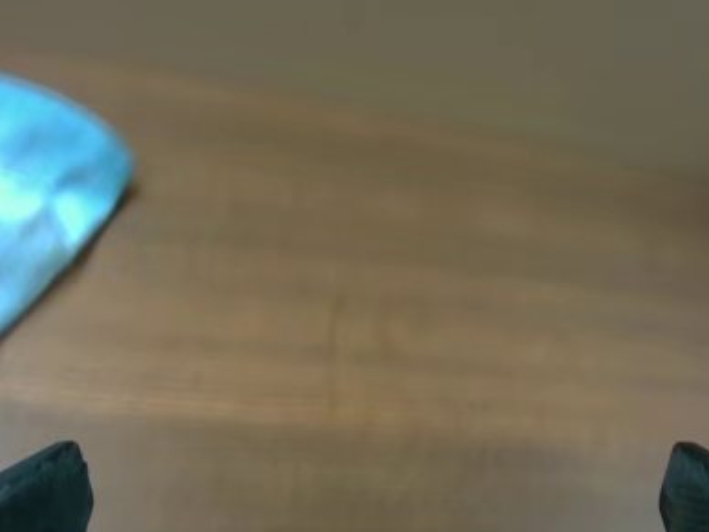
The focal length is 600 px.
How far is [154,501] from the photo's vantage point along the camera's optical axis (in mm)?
268

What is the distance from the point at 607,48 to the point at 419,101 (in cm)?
19.3

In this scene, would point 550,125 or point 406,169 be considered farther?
point 550,125

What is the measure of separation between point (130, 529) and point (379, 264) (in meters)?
0.24

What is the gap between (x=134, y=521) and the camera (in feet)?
0.85

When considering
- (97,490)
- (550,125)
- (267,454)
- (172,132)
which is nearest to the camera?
(97,490)

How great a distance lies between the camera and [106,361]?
0.32 m

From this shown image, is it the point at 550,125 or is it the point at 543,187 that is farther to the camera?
the point at 550,125

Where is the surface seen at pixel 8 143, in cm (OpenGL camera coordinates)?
(-20.8, 7.4, -36.4)

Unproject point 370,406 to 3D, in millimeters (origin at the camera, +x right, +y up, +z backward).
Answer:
(9, -79, -333)

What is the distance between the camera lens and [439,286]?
16.83 inches

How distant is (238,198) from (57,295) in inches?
5.93

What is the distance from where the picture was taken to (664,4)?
54.8 cm

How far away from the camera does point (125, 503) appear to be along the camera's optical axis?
0.26m

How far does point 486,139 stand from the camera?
0.63 m

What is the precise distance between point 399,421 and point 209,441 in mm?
102

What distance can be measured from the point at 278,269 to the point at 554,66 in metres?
0.37

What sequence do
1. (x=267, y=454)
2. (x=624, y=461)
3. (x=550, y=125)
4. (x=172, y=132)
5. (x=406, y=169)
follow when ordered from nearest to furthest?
(x=267, y=454)
(x=624, y=461)
(x=172, y=132)
(x=406, y=169)
(x=550, y=125)

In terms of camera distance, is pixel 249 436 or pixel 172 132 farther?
pixel 172 132

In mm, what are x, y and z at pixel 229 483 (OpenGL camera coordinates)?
(-59, -102, -281)

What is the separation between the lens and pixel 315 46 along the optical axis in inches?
22.06

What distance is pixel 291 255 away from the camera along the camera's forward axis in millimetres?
415

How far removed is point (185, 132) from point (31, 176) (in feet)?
0.52
